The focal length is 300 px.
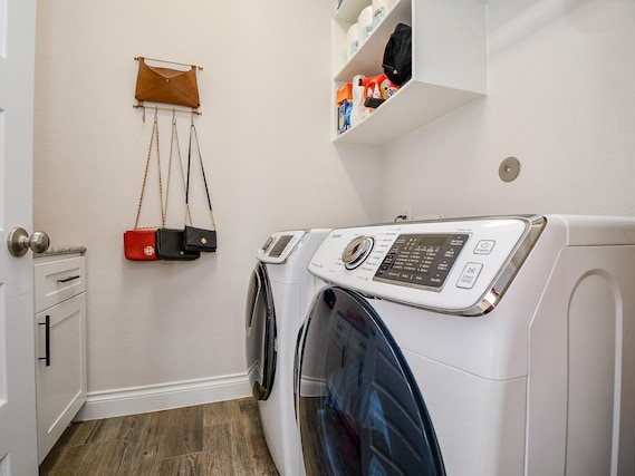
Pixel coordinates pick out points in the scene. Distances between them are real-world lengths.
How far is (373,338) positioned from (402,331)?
8 cm

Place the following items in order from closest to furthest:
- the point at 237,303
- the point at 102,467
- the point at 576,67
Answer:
the point at 576,67, the point at 102,467, the point at 237,303

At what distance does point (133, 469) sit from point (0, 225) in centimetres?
105

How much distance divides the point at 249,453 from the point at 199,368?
571 millimetres

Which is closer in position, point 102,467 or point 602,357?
point 602,357

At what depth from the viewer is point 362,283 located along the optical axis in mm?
583

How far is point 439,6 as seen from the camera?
117cm

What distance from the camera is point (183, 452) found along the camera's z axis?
1223 mm

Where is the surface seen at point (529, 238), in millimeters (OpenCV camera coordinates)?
(277, 0, 403)

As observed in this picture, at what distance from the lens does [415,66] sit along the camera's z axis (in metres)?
1.13

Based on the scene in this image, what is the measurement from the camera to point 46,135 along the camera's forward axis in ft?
4.51

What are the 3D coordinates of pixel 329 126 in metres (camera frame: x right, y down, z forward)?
(0.07, -0.71, 1.89)

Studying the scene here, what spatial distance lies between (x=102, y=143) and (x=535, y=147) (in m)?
1.91

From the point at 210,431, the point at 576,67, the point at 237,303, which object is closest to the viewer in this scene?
the point at 576,67

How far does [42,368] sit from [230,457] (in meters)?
0.79

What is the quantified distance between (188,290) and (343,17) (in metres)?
1.89

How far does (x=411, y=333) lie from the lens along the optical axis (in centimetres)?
48

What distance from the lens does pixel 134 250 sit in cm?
142

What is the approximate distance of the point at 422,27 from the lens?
114cm

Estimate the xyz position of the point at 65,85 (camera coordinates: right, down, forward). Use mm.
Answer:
(-1254, -759, 1402)

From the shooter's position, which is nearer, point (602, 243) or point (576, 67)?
point (602, 243)

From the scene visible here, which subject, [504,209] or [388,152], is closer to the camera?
[504,209]

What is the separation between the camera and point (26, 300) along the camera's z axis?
2.34 feet
